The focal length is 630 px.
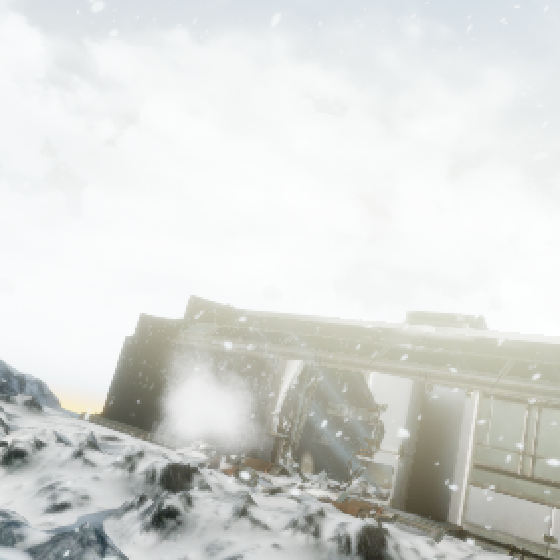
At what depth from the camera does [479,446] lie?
42.5 ft

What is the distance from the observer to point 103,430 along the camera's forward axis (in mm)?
21036

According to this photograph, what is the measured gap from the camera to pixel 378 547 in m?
11.1

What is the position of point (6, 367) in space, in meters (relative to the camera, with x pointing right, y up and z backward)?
(-9.39, -2.98, -25.20)

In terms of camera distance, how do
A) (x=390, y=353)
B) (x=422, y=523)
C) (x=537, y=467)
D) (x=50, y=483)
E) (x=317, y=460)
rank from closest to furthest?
(x=537, y=467)
(x=422, y=523)
(x=50, y=483)
(x=390, y=353)
(x=317, y=460)

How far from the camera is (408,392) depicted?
14393 mm

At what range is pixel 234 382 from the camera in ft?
62.5

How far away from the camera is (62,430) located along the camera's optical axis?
1777cm

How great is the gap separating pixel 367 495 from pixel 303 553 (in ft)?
15.1

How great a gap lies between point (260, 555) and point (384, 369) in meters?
6.18

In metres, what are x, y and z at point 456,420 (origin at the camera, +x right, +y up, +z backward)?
(3.91, -3.05, -13.67)

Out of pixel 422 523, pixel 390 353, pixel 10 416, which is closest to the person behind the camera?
pixel 422 523

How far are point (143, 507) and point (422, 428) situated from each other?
5866 millimetres

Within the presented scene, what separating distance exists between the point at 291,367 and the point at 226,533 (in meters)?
5.78

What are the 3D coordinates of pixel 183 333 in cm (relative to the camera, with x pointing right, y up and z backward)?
(-304, -175, -2274)

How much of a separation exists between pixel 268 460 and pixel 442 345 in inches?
213

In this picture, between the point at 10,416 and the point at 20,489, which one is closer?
the point at 20,489

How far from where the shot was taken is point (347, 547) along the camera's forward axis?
35.6 feet

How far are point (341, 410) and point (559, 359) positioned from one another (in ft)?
44.9

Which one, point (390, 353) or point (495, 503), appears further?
point (390, 353)

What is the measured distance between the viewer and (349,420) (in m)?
26.4

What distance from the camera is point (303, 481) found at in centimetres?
1501

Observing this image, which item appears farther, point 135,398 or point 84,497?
point 135,398
